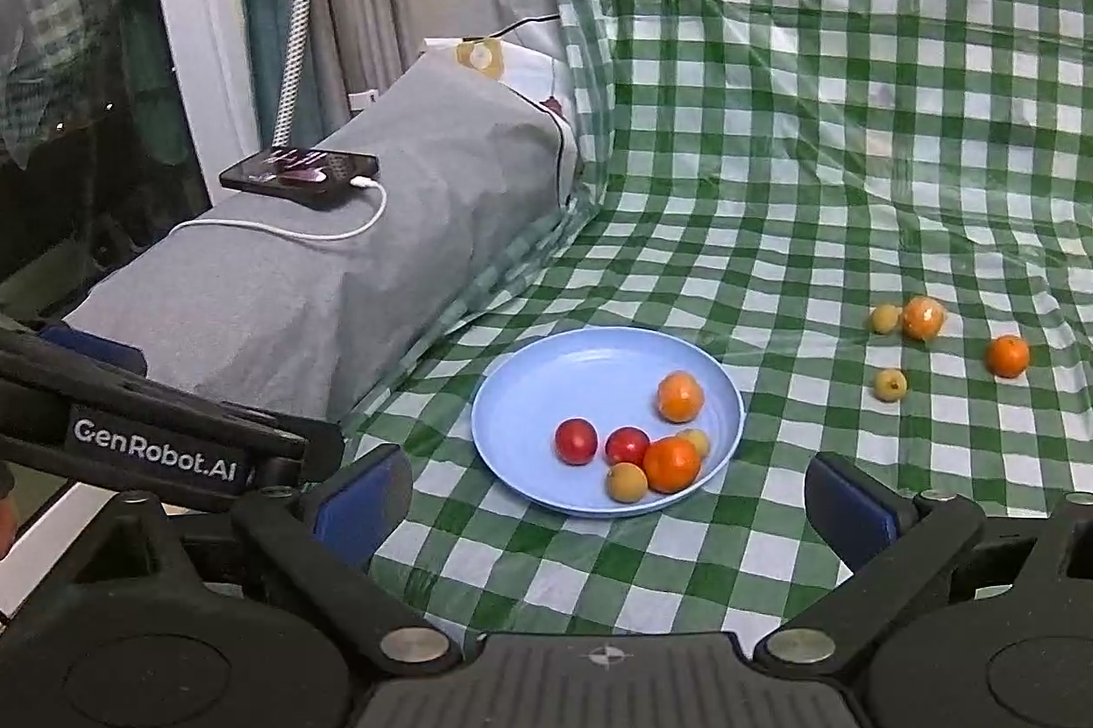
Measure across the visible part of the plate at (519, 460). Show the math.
Actual size: about 19.7 cm
Opposite edges: (470, 422), (744, 422)
Size in the image = 744 - 470 = 274 px
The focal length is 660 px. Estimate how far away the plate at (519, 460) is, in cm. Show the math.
Distance from the camera = focal length * actual size / size in the image = 660 * 19.7 / 274 = 47.5 cm
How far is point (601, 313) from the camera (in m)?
0.587
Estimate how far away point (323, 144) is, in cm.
59.3
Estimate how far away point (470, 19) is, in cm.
82.9
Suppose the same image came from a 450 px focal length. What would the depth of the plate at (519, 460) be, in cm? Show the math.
Distance from the camera = focal length * actual size / size in the image = 450 * 19.7 / 274 = 32.4 cm
